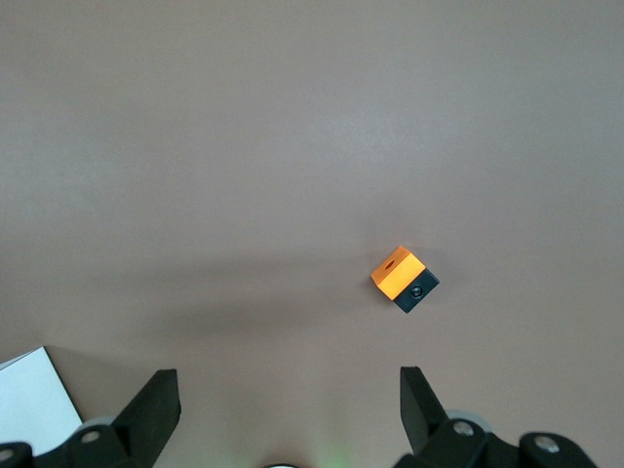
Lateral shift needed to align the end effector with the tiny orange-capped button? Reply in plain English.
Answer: Roughly 145 mm to the right for the tiny orange-capped button.
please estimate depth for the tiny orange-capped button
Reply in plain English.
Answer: It's 562 mm away.
